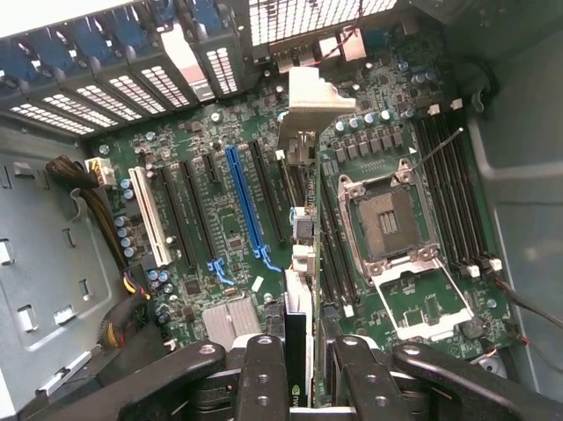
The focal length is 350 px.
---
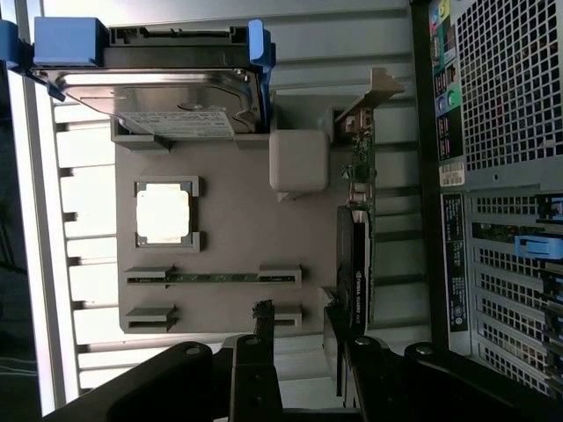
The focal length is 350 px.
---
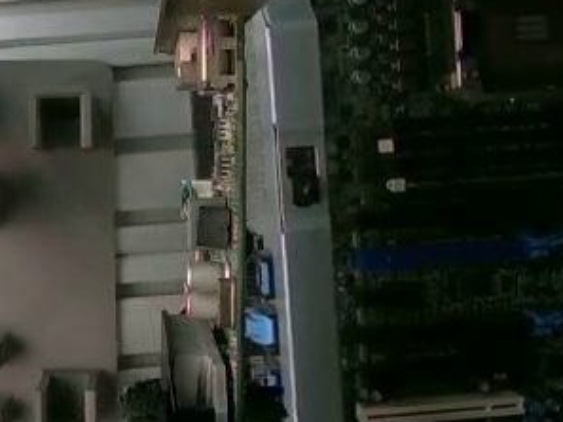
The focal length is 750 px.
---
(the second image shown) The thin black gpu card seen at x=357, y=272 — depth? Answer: 9.1 inches
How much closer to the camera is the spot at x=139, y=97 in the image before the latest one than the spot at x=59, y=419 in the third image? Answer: 7.8 inches
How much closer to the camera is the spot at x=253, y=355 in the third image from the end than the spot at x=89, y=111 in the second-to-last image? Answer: 8.2 inches
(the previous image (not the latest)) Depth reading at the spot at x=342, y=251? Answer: 10.4 inches
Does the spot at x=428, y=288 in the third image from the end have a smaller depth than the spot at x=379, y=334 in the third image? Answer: yes
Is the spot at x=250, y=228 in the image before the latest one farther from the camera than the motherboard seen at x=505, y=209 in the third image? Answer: no
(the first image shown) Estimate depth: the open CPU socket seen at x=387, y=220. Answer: 12.1 inches
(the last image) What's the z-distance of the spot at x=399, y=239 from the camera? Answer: 16.1 inches
